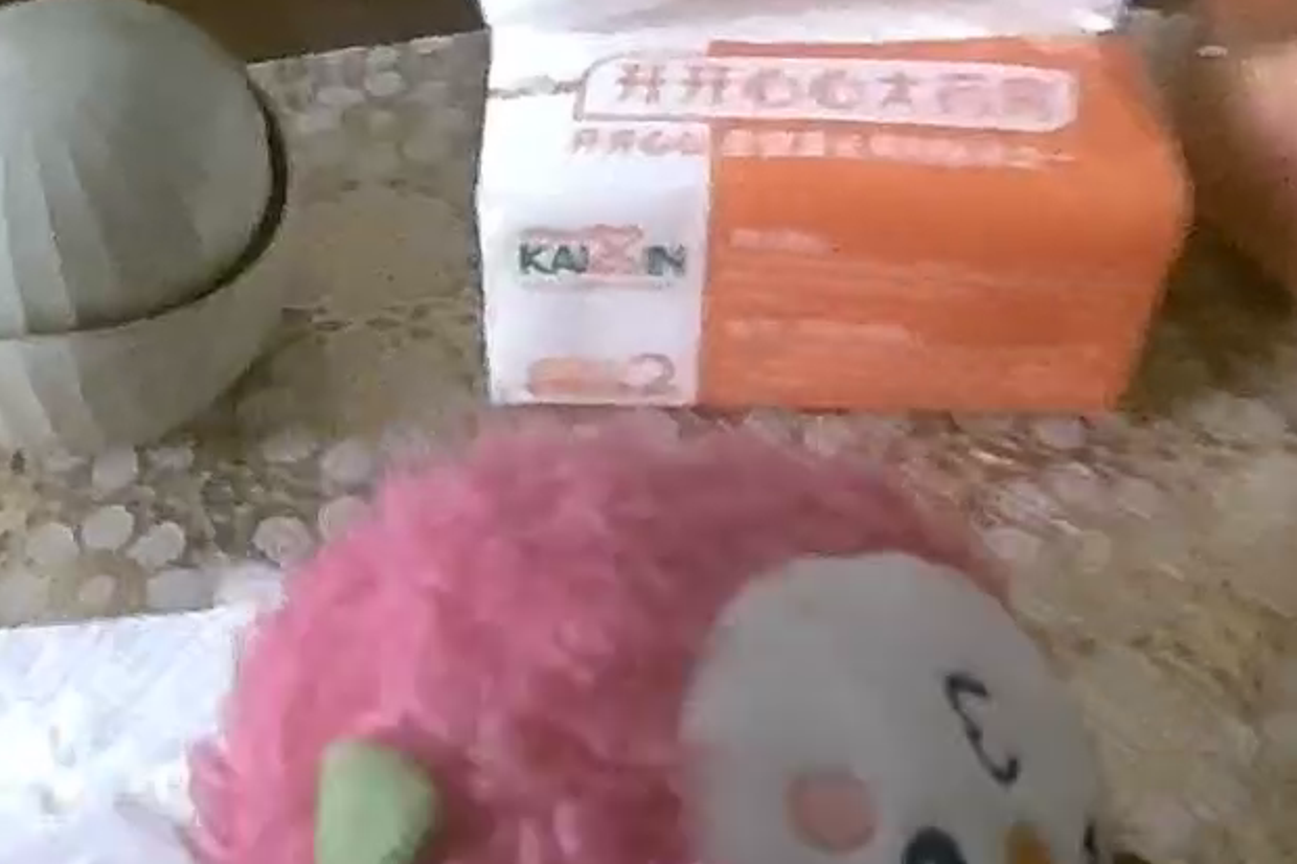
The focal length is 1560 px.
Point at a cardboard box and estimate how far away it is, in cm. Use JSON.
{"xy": [825, 128], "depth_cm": 26.5}
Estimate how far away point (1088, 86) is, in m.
0.275
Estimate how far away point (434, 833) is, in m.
0.105
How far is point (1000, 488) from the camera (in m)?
0.306
